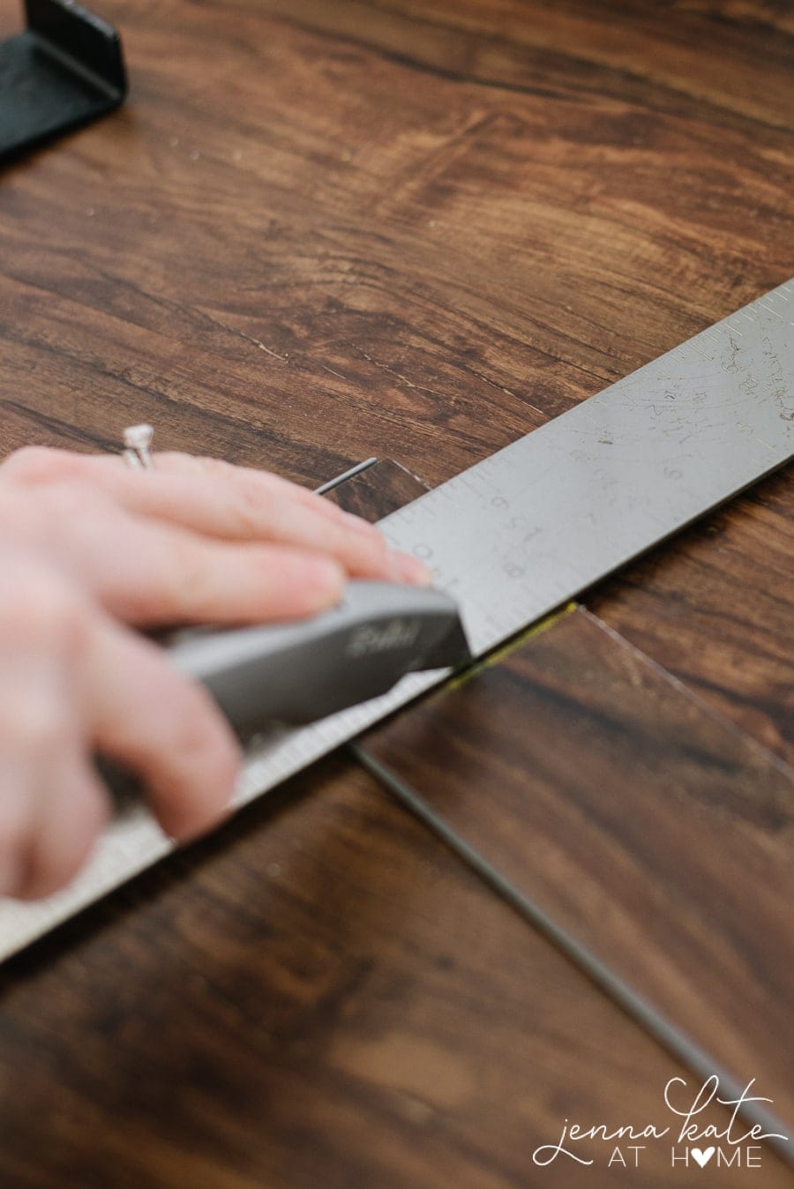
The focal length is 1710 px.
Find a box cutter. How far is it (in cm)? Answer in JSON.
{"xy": [324, 655], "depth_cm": 48.6}
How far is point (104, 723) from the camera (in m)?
0.431
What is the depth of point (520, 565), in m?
0.585
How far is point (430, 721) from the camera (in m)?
0.548
